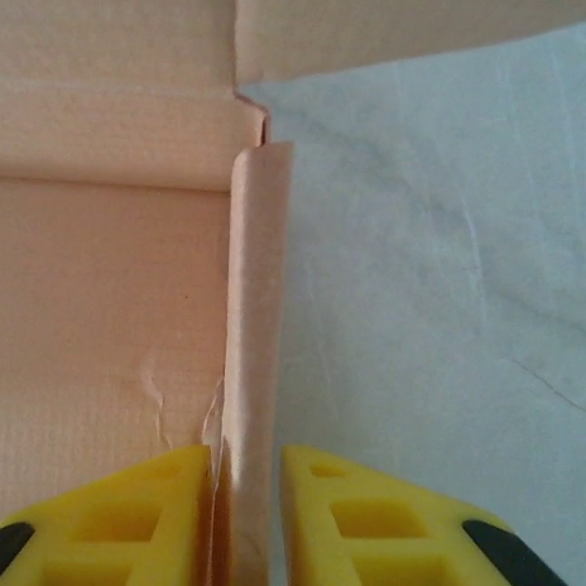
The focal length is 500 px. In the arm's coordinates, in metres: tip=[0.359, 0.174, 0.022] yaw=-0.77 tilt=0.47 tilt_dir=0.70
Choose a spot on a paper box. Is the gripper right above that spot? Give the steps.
Paper box: at (65, 187)
Spot straight below the gripper: (245, 471)
Error right in the picture ≈ -0.035 m
Error up in the picture ≈ 0.055 m
Picture right, in the arm's axes = (cos(yaw), sin(yaw)) = (cos(-0.77), sin(-0.77)) = (0.718, -0.696)
Picture up, in the arm's axes = (-sin(yaw), cos(yaw)) = (0.696, 0.718)
Move = error right · picture right + error up · picture up = -0.035 · (0.718, -0.696) + 0.055 · (0.696, 0.718) = (0.013, 0.064) m
Goal = tip + move = (0.359, 0.174) + (0.013, 0.064) = (0.372, 0.238) m
Length of the move = √(0.013² + 0.064²) = 0.065 m
Lined up (within 0.02 m)? 0.065 ≥ 0.02, so no
